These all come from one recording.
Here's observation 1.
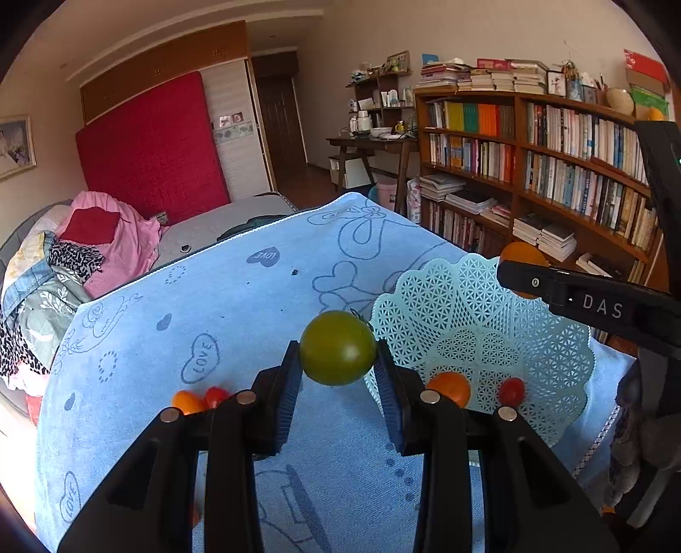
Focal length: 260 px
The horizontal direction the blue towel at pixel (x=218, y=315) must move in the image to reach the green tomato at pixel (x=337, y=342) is right.
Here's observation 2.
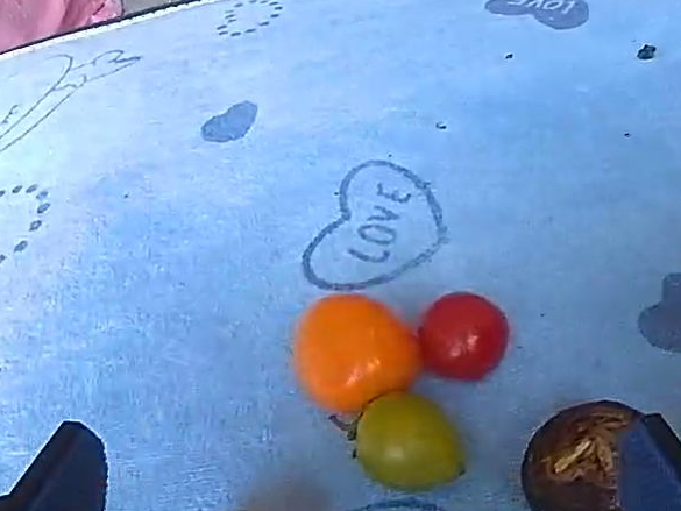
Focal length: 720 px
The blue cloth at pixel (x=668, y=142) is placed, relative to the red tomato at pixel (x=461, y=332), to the right in this shot.
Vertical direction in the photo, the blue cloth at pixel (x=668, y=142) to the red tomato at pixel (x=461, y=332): down.
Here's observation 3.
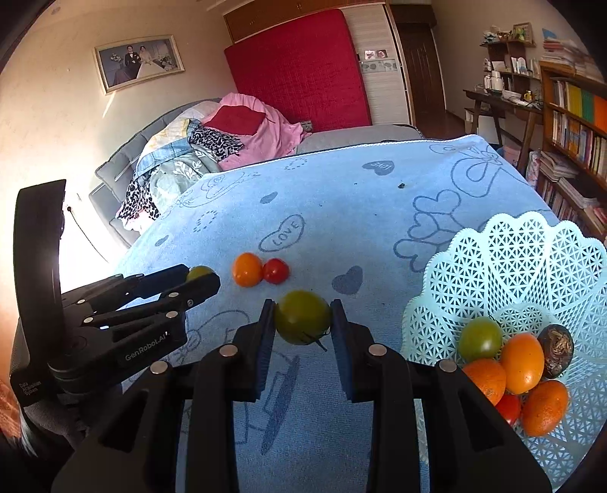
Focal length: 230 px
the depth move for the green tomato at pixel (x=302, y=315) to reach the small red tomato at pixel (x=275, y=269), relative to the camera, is farther
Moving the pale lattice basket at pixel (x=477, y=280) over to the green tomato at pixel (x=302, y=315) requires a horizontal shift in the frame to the left.
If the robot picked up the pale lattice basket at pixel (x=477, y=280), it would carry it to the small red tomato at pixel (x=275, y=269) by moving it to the left in the frame.
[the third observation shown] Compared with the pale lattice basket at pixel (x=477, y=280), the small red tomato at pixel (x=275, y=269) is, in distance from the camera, farther.
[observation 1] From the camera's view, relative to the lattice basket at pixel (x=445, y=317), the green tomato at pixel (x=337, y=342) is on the left.
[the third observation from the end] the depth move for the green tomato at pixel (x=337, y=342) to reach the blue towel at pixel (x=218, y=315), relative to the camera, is farther
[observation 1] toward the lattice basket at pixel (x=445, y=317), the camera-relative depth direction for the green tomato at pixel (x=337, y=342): farther
